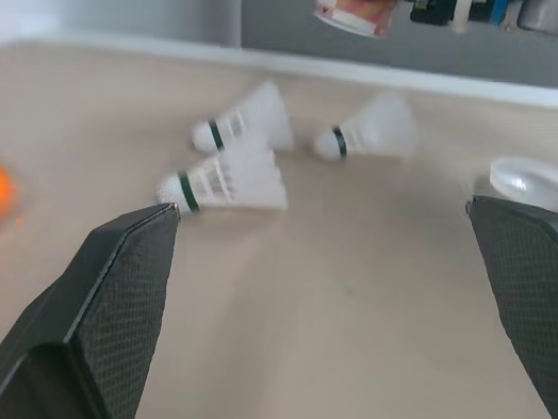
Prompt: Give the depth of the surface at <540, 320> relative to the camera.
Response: Depth: 7.0 centimetres.

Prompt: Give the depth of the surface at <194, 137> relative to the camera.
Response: Depth: 36.3 centimetres.

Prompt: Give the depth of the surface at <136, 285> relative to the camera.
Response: Depth: 7.5 centimetres.

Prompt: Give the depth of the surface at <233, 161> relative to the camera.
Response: Depth: 27.4 centimetres.

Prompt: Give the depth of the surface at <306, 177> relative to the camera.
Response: Depth: 32.5 centimetres.

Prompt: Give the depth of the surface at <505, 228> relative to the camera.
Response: Depth: 8.4 centimetres.

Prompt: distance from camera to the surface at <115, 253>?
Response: The surface at <115, 253> sits about 7.0 centimetres away.

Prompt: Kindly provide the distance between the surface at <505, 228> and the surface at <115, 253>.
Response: Close to 7.5 centimetres.

